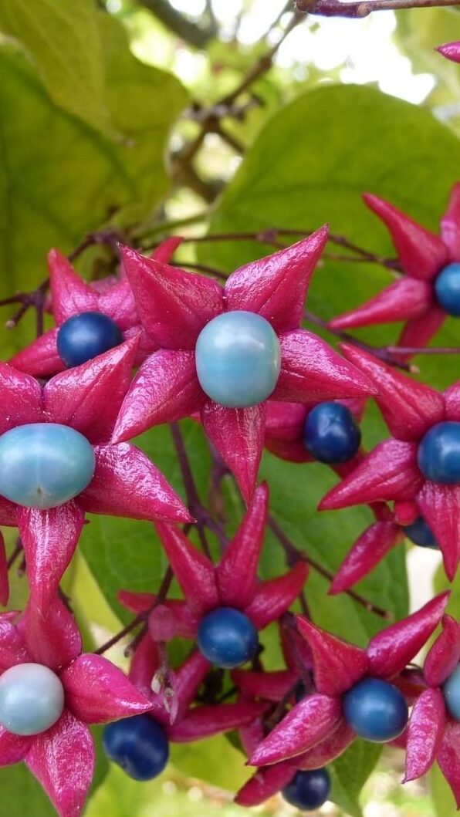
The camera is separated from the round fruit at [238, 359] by 4.0 inches.
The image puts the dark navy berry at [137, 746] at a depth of 4.9 inches.
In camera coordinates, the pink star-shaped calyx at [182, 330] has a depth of 4.2 inches.
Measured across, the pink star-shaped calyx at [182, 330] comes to 0.7 inches.
